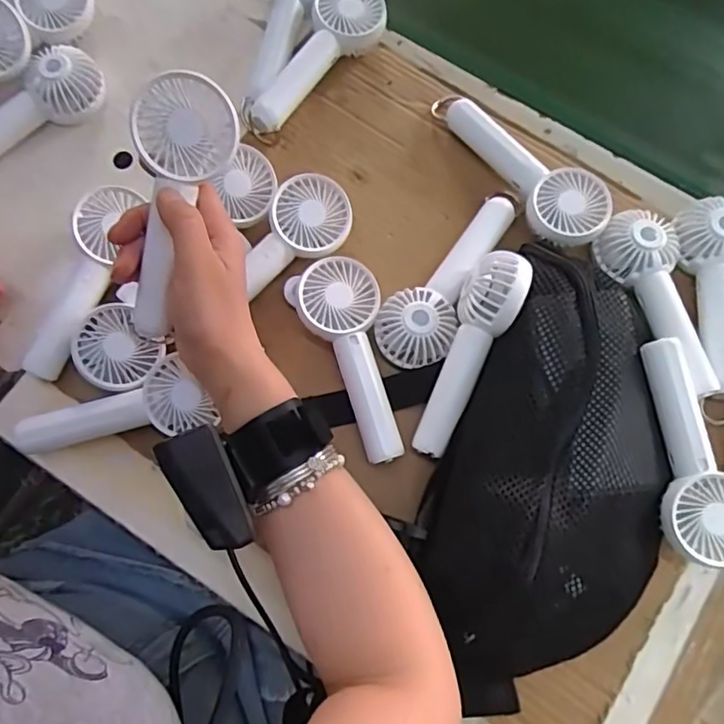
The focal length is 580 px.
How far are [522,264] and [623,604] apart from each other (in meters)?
0.222

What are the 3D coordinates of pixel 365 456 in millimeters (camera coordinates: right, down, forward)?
(2, 66, 401)

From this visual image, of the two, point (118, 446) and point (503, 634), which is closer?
point (503, 634)

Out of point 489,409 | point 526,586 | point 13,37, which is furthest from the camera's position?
point 13,37

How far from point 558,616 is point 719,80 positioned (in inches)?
19.01

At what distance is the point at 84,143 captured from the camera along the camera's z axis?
0.457m

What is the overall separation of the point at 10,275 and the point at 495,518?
1.281 feet

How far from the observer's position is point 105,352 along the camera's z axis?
0.382 meters

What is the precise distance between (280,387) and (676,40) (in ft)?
1.609

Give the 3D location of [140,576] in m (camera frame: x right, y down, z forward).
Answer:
(-0.185, 0.179, 0.474)

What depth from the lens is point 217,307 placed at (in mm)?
317

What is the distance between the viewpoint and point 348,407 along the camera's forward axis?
0.411m

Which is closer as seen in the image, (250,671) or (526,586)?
(526,586)

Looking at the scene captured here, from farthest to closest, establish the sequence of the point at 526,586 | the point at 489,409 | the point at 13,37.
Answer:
the point at 13,37, the point at 489,409, the point at 526,586

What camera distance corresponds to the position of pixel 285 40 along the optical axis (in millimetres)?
462

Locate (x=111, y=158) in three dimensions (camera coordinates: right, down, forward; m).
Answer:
(-0.199, -0.162, 0.460)

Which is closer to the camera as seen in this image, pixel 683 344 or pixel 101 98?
pixel 683 344

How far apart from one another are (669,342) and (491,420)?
12.9 cm

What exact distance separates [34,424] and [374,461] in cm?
22.6

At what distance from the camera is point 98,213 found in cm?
40.1

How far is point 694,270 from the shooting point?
43.7 centimetres

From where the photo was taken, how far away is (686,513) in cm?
36.2

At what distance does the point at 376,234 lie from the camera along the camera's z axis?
0.447m
